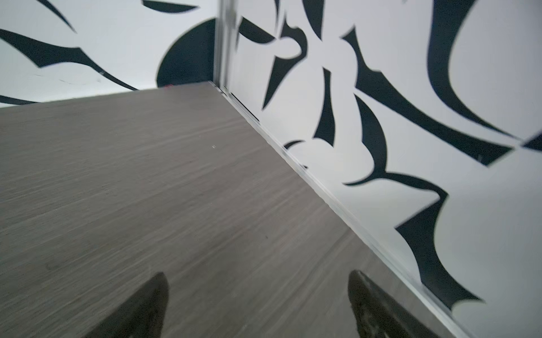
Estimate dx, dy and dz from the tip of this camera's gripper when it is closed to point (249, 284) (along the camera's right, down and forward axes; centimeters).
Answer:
(-1.2, 5.9, 9.7)

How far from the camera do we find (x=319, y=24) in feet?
0.88

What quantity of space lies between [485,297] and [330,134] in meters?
0.26

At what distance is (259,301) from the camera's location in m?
0.18

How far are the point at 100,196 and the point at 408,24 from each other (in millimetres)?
385

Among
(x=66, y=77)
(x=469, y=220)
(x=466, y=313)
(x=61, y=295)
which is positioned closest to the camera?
(x=61, y=295)

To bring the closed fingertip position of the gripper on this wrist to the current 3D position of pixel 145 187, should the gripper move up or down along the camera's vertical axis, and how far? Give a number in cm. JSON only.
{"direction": "up", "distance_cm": 2.8}

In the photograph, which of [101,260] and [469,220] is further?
[469,220]

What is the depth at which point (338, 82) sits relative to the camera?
0.900 feet

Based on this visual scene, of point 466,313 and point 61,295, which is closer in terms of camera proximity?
point 61,295

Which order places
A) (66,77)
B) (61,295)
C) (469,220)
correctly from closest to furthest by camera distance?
(61,295) < (469,220) < (66,77)

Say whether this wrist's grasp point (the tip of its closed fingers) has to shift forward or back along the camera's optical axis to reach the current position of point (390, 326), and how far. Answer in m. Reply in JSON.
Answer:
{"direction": "back", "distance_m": 0.030}

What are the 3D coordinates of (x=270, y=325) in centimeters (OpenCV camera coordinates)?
(0.7, 13.4, 17.3)

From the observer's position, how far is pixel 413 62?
0.21 meters

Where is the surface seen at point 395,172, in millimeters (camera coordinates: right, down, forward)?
(178, 5, 254)

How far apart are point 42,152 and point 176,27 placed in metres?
0.29

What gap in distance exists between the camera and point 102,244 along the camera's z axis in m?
0.19

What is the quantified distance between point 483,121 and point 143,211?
363 mm

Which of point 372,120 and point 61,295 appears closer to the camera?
point 61,295

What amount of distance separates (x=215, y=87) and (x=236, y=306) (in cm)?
42.0

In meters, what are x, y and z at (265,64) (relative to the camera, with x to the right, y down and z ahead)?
(0.005, -0.191, 0.372)

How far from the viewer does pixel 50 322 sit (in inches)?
5.76

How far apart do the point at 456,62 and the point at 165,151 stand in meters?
0.36

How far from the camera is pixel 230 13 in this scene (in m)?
0.39

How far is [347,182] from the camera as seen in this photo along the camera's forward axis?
0.32m

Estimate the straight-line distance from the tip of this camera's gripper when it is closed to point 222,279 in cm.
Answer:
11.6

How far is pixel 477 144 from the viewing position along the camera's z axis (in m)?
0.19
